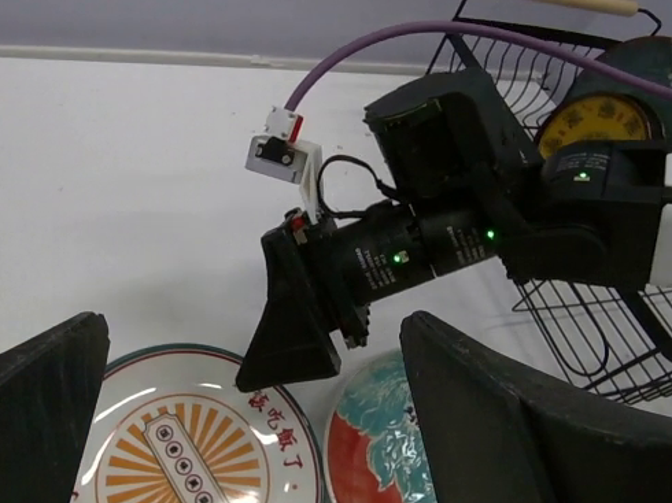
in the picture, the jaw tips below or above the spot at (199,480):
above
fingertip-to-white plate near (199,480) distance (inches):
10.9
